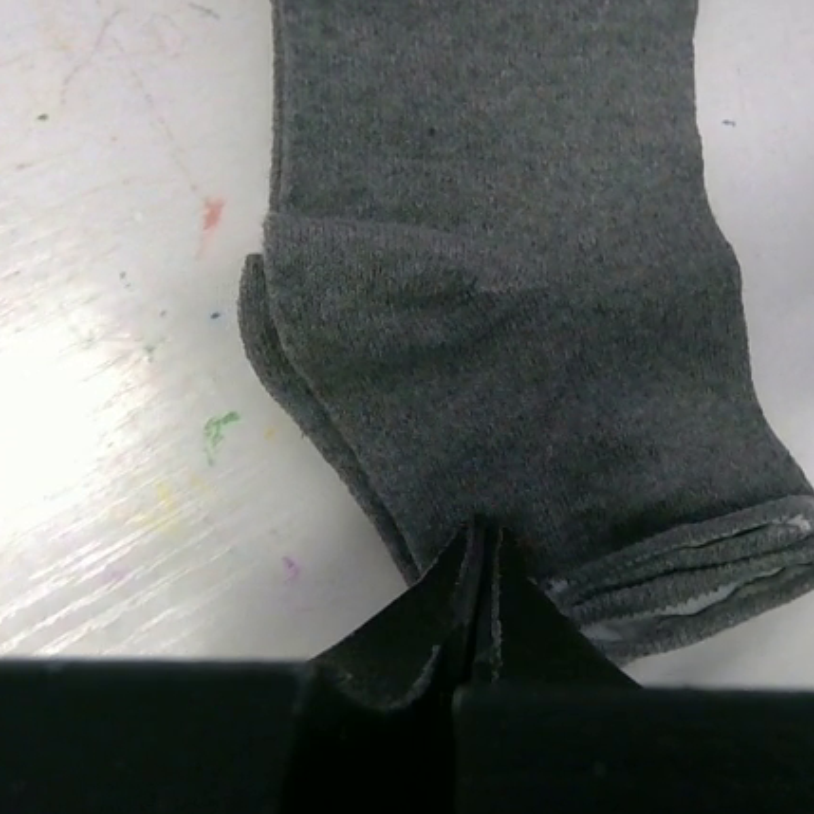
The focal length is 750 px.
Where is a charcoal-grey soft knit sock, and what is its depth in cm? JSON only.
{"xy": [498, 295], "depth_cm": 14.6}
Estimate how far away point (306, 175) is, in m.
0.14
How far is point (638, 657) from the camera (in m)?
0.17
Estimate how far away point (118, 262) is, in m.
0.13
